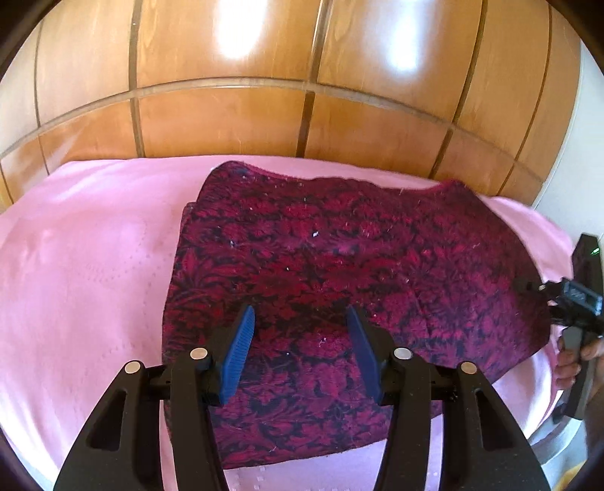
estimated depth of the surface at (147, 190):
29 cm
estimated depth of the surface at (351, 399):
11 cm
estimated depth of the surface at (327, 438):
10 cm
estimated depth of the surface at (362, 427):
11 cm
